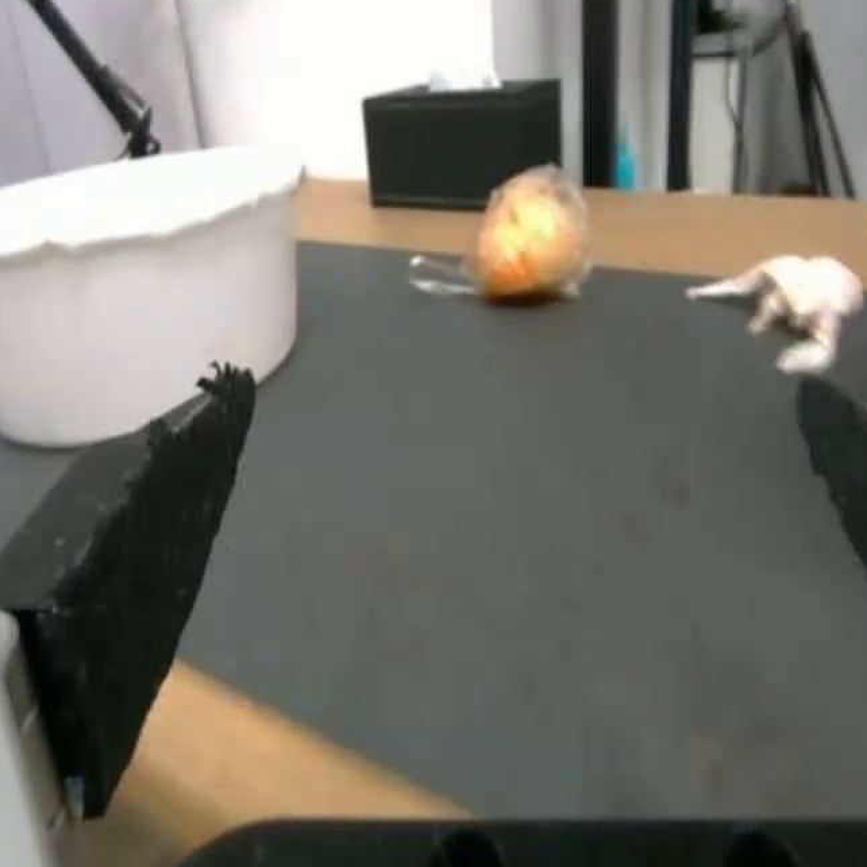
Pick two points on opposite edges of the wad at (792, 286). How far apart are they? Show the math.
Real span ≈ 6.8 cm
Edges: (755, 333), (817, 255)
Apparent span = √((817 − 755)² + (333 − 255)²) = 100 px
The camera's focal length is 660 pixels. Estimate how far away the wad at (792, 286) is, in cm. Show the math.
Distance from the camera = focal length × real span ÷ apparent span = 660 × 6.8 ÷ 100 = 44.9 cm
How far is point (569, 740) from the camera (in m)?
0.208
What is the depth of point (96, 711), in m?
0.077
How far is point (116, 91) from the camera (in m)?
0.870
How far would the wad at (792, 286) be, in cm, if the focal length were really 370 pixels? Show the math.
Distance from the camera = focal length × real span ÷ apparent span = 370 × 6.8 ÷ 100 = 25.2 cm
